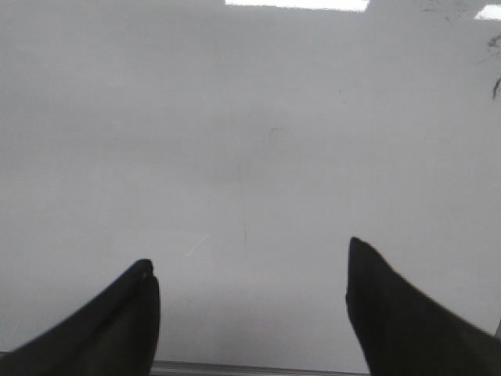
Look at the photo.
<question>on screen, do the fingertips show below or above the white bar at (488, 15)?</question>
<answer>In the picture, the fingertips are below the white bar at (488, 15).</answer>
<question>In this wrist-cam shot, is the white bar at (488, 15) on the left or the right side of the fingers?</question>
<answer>Right, I think.</answer>
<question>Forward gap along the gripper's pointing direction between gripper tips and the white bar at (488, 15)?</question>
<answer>That'd be 18.5 centimetres.</answer>
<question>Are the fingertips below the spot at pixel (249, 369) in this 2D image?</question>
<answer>No.</answer>
